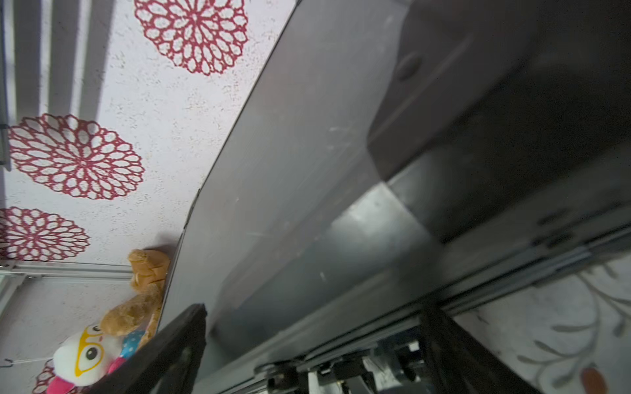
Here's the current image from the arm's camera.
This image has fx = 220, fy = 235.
As far as I can tell, the point at column 186, row 28 is 37 cm from the camera.
The distance separating the point at column 568, row 311 and the point at column 156, row 154 is roughly 63 cm.
In camera coordinates, the point at column 568, row 344 has a depth of 10 cm.
The distance separating the point at column 100, row 237 and the point at column 568, row 344 is roughly 87 cm.
Comparing how far the point at column 100, row 237 and the point at column 568, row 311 are from the camera, the farther is the point at column 100, row 237.
The camera sees the point at column 214, row 20 at a depth of 38 cm.
